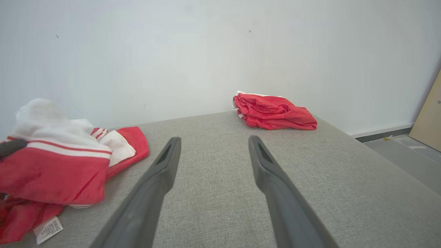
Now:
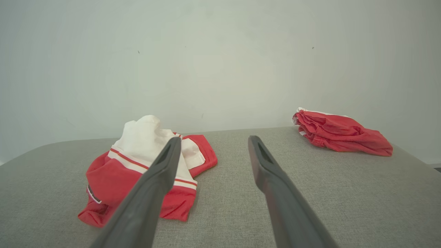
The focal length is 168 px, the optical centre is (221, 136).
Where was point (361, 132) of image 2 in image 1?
[289, 109]
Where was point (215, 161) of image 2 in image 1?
[146, 152]
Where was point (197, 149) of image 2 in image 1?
[125, 141]
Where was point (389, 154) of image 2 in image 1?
[314, 128]
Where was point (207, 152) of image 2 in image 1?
[140, 143]
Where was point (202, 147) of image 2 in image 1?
[135, 139]
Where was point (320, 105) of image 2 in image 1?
[262, 88]
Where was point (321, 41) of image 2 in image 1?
[256, 24]
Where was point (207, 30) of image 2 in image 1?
[136, 10]
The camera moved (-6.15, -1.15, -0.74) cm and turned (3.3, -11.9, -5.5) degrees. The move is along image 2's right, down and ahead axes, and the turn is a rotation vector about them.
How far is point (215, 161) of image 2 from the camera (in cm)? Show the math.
Same point in image 1: (146, 152)
Lens distortion: small
Corrected for the turn = (146, 152) rotated by (-3.3, 11.9, 5.5) degrees = (183, 155)
Shift in x = 183 - 215 = -32 px
Pixels from centre = 183 - 221 = -38 px
Depth = (focal length · move right - pixels from centre · move ahead) / shift = (168 · (-6.15) - (-38) · (-0.74)) / (-32) = (-1033.2 - 28.12) / (-32) = -1061.32 / (-32) = 33.2 cm
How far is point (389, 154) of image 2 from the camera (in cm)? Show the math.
Same point in image 1: (314, 128)
Lens distortion: too large to triangulate
Estimated depth ≈ 31.7 cm
